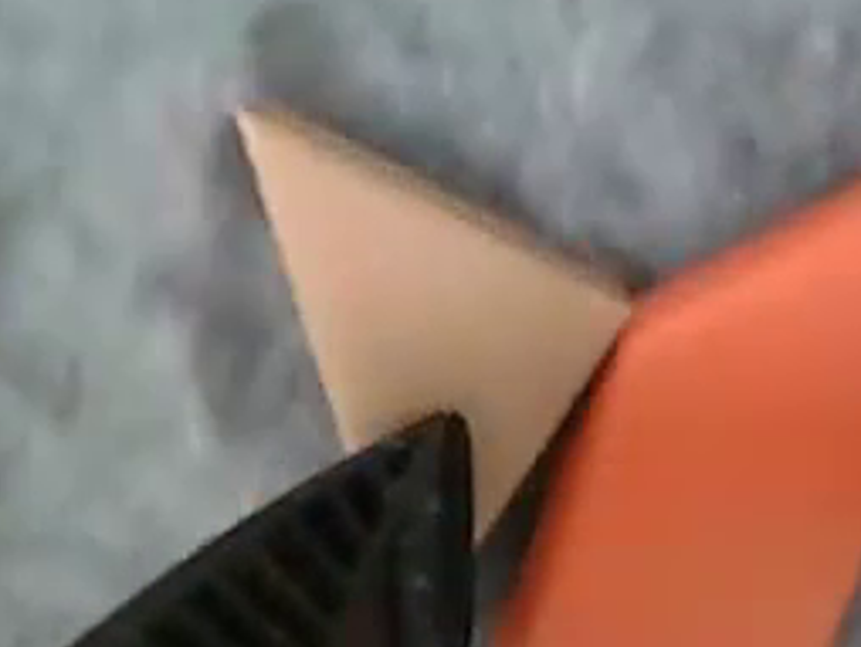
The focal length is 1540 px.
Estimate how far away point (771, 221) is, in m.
0.128
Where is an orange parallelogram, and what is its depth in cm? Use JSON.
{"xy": [723, 475], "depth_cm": 12.2}
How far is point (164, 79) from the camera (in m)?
0.119
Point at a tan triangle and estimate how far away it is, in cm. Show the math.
Position in the image: (401, 289)
Edges: (322, 386), (448, 193)
Apparent size = sqrt((448 - 322)^2 + (386 - 193)^2) = 230 px
Actual size: about 1.8 cm
Depth = focal length * actual size / apparent size = 1540 * 1.8 / 230 = 12.1 cm
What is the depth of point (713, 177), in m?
0.127
